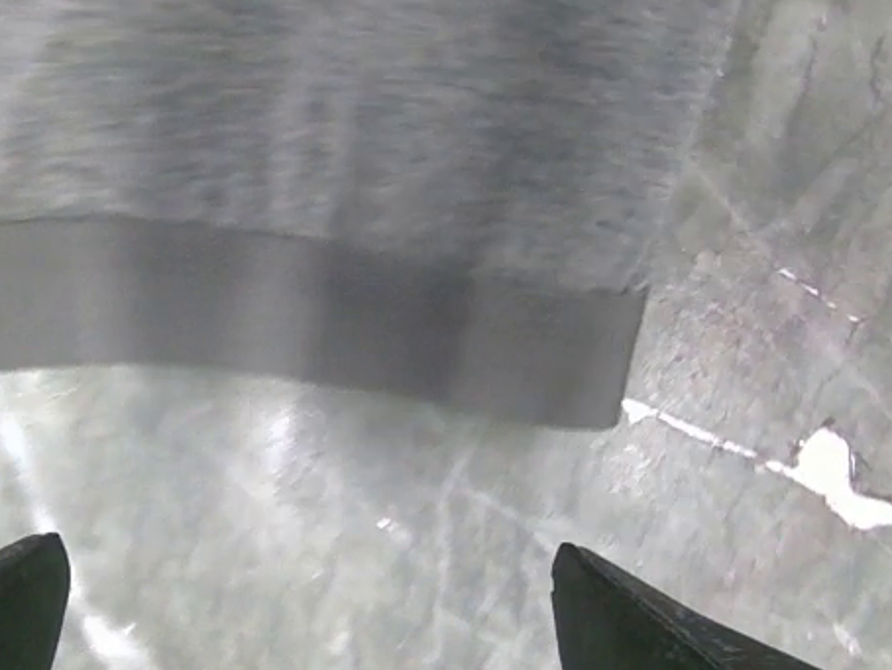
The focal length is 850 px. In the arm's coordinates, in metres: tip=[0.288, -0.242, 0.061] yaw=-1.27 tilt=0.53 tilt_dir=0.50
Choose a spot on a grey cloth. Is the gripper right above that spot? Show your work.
Grey cloth: at (311, 181)
Spot straight below the gripper: (341, 458)
Error right in the image ≈ -0.005 m
Error up in the image ≈ 0.062 m
Image right, in the arm's axes = (cos(yaw), sin(yaw)) = (cos(-1.27), sin(-1.27)) = (0.296, -0.955)
Image up, in the arm's axes = (-sin(yaw), cos(yaw)) = (0.955, 0.296)
Move = error right · image right + error up · image up = -0.005 · (0.296, -0.955) + 0.062 · (0.955, 0.296) = (0.058, 0.023) m
Goal = tip + move = (0.288, -0.242) + (0.058, 0.023) = (0.346, -0.219) m
Length of the move = √(0.058² + 0.023²) = 0.062 m
Lined up (within 0.02 m)? 0.062 ≥ 0.02, so no
